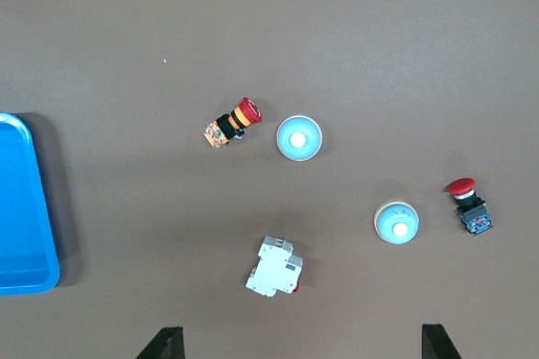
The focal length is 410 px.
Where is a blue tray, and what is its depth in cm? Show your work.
Pixel: (26, 268)
Edge pixels: (26, 126), (26, 293)
Size in the image = 293 − 126 = 167 px
Real size ≈ 24.6 cm
Depth = focal length × real size / size in the image = 410 × 24.6 / 167 = 60.4 cm
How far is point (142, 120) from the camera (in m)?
0.572
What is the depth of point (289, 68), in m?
0.559
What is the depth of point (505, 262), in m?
0.619
